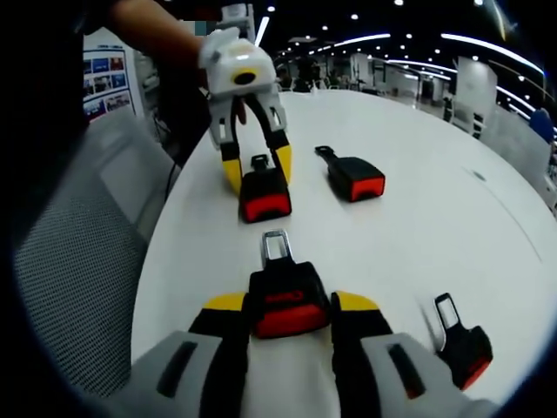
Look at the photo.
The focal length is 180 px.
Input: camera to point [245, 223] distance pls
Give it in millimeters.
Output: Roughly 190mm
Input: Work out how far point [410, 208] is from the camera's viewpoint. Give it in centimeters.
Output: Roughly 18.1cm
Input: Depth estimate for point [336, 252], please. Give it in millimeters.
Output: Roughly 152mm
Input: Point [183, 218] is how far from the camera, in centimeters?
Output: Roughly 20.8cm
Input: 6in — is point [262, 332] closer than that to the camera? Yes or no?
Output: Yes
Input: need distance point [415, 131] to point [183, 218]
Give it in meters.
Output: Roughly 0.616m
